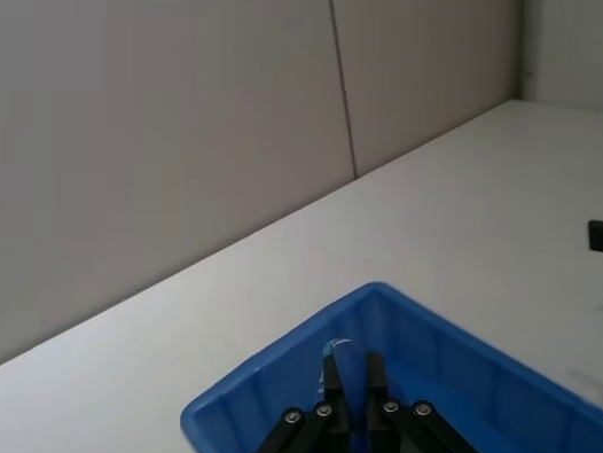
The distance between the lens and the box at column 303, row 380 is 34 centimetres.
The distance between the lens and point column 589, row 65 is 73 centimetres.
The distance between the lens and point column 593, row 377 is 33 centimetres.
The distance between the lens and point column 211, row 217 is 57 centimetres.
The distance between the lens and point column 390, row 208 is 59 centimetres.
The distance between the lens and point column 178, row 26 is 47 centimetres.
